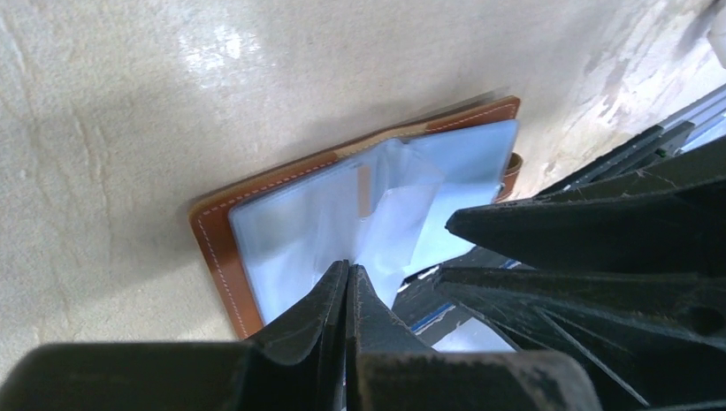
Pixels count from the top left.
Q: In this picture, how far from the camera is pixel 457,50?
A: approx. 15.8 cm
Q: Please report the distance between the lens and pixel 210,268.
A: approx. 14.0 cm
Q: Let me know the depth of pixel 3,251.
A: approx. 10.2 cm
Q: For pixel 437,249 and pixel 647,396, which is farther from the camera?
A: pixel 437,249
Q: Depth of pixel 92,242 from the viewer?
A: approx. 11.5 cm
